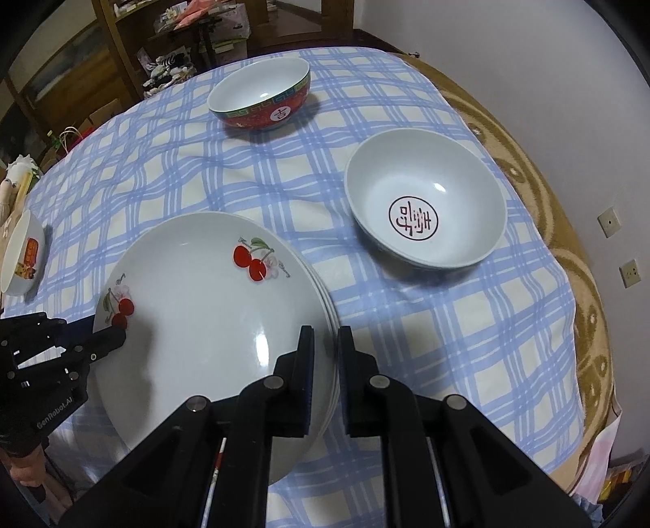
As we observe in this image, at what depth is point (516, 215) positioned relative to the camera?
0.639 ft

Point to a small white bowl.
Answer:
(22, 252)

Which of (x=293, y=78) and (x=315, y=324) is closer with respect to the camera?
(x=315, y=324)

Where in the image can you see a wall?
(569, 101)

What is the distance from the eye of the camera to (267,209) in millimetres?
184

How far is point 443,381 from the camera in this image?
0.14 meters

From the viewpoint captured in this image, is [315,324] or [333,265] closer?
[315,324]

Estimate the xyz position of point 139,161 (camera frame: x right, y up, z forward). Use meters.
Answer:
(-0.226, 0.132, 0.222)

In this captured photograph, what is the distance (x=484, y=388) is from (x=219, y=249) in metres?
0.21

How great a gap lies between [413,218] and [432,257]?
0.03m

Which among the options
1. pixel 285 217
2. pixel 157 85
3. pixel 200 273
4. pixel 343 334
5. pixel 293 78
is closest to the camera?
pixel 343 334

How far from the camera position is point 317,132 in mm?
221

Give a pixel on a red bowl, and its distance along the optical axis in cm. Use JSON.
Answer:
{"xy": [260, 94], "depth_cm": 22.9}

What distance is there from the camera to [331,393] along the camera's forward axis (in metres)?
0.12

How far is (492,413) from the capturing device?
13.3 centimetres

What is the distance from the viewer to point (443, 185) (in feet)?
0.59

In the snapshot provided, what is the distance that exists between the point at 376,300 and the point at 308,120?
0.645 feet

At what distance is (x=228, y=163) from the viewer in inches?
8.26

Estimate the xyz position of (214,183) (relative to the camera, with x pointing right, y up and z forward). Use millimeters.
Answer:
(-96, 74, 194)

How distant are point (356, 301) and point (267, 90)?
0.25 m

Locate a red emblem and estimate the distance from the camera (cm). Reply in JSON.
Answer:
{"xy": [427, 211], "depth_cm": 18.5}
